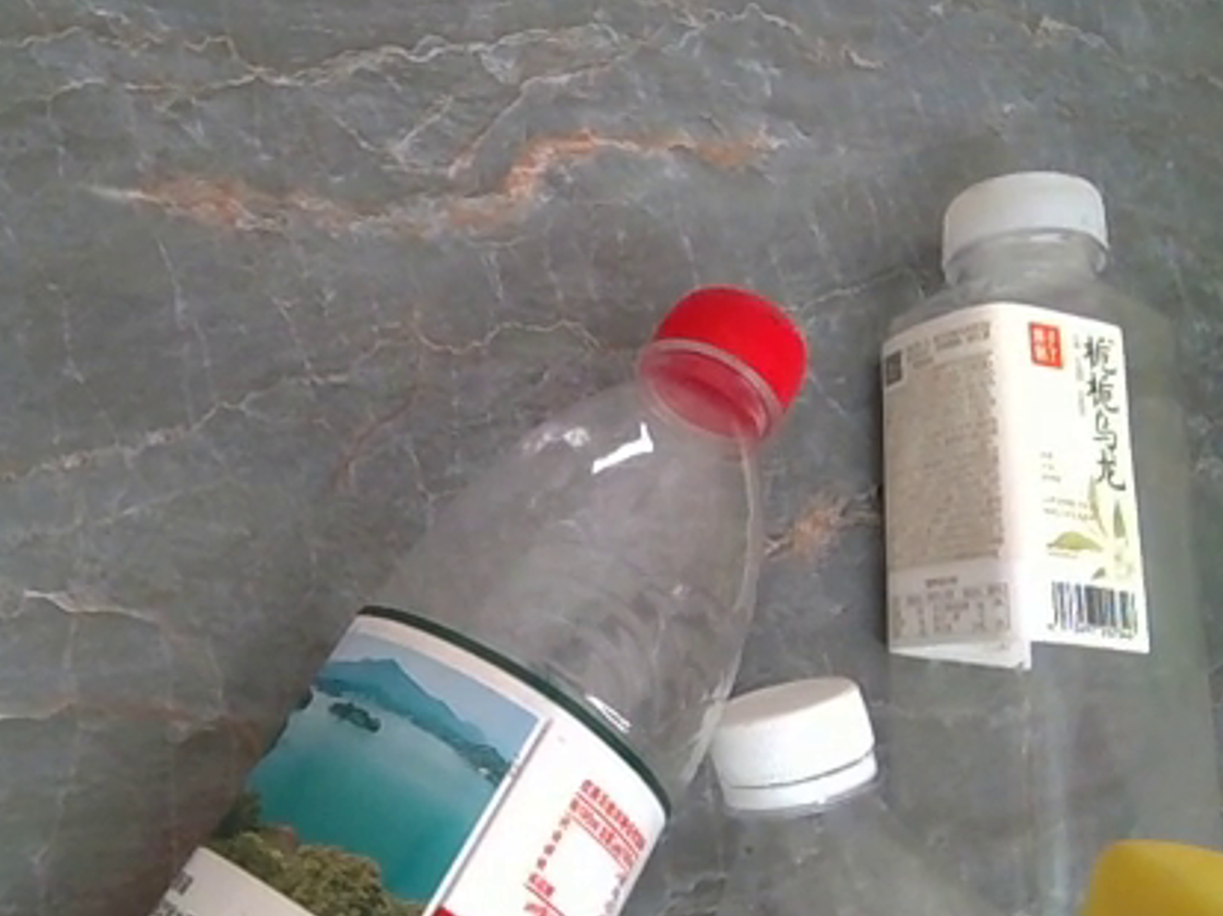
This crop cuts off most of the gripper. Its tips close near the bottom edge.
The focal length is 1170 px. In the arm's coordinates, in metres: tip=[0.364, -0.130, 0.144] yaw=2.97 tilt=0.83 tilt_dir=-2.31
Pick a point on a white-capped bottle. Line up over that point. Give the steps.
White-capped bottle: at (1047, 704)
Where the gripper would land: (136, 804)
Offset right in the image ≈ 0.188 m
Offset up in the image ≈ 0.015 m
Image right, in the arm's axes = (cos(yaw), sin(yaw)) = (cos(2.97), sin(2.97)) = (-0.985, 0.171)
Image up, in the arm's axes = (-sin(yaw), cos(yaw)) = (-0.171, -0.985)
Move = offset right × image right + offset up × image up = 0.188 × (-0.985, 0.171) + 0.015 × (-0.171, -0.985) = (-0.188, 0.017) m
Goal = tip + move = (0.364, -0.130) + (-0.188, 0.017) = (0.176, -0.113) m
Length of the move = √((-0.188)² + 0.017²) = 0.189 m
Lined up before the move (within 0.02 m)? 0.189 ≥ 0.02, so no
